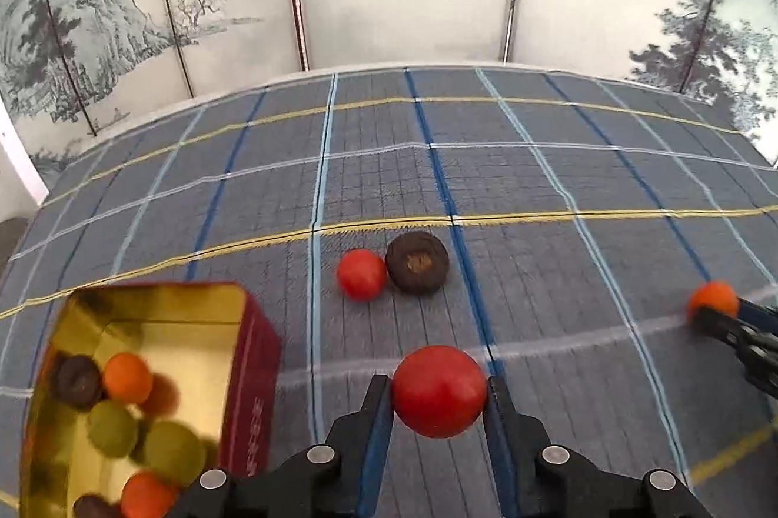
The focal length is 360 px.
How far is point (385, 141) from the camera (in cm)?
33.2
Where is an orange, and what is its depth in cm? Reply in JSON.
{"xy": [135, 372], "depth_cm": 16.0}
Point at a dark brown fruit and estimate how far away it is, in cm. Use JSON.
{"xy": [416, 256], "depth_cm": 21.8}
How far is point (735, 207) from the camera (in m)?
0.319
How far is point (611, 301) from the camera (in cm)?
23.3
